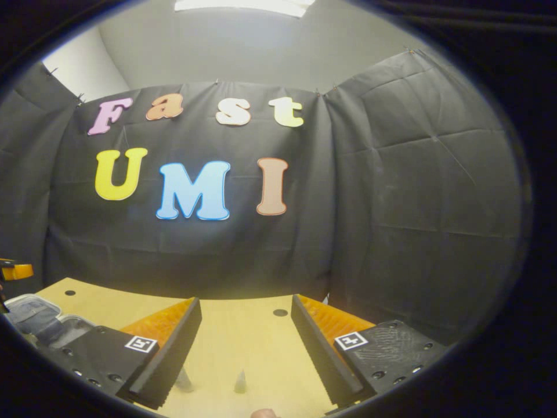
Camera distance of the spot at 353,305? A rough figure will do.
Roughly 0.78 m.
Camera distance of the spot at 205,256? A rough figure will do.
Roughly 0.81 m.
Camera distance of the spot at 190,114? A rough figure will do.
Roughly 0.86 m.
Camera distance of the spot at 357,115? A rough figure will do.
Roughly 0.92 m.
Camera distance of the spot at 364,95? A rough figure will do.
Roughly 0.86 m.
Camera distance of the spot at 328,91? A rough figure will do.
Roughly 1.21 m.
